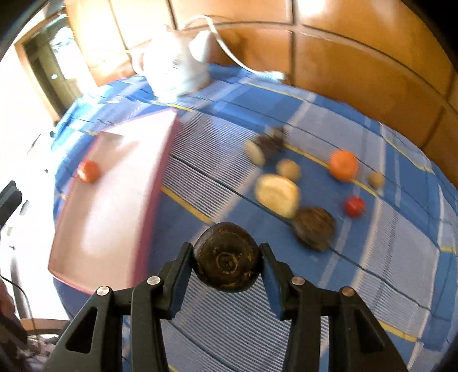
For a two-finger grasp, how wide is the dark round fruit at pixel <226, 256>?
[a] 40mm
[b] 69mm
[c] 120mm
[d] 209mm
a

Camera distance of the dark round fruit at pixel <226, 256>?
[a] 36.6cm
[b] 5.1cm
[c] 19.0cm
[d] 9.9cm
d

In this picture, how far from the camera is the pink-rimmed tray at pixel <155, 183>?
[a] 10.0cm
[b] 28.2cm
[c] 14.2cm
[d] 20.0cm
d

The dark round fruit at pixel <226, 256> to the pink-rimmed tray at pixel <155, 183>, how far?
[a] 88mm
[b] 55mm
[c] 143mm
c

